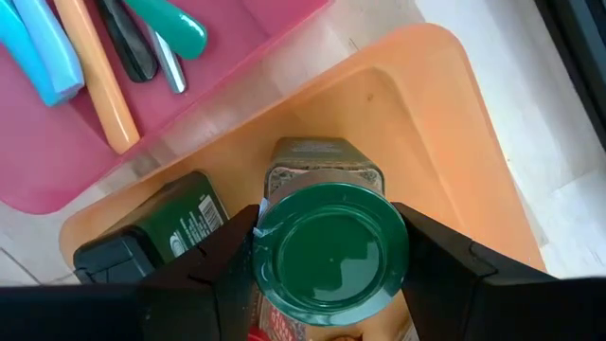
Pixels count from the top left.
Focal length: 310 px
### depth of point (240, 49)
17.2 centimetres

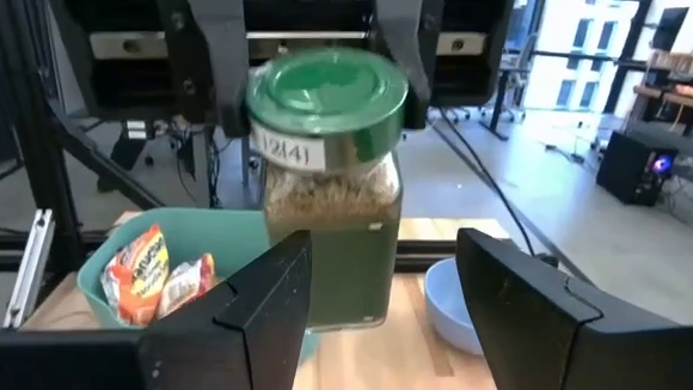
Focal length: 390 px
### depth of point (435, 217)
268.0 centimetres

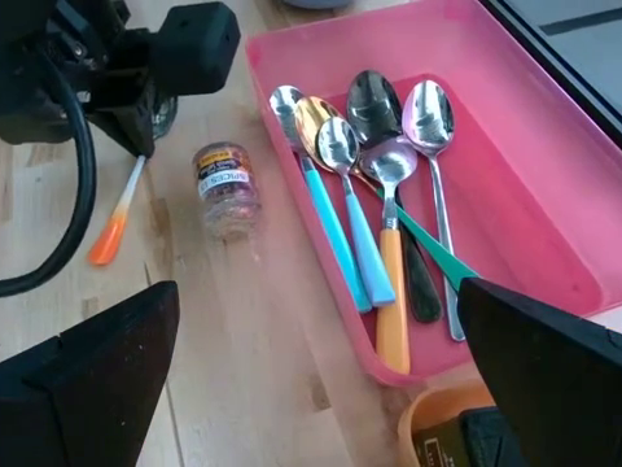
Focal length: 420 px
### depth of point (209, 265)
28.2 centimetres

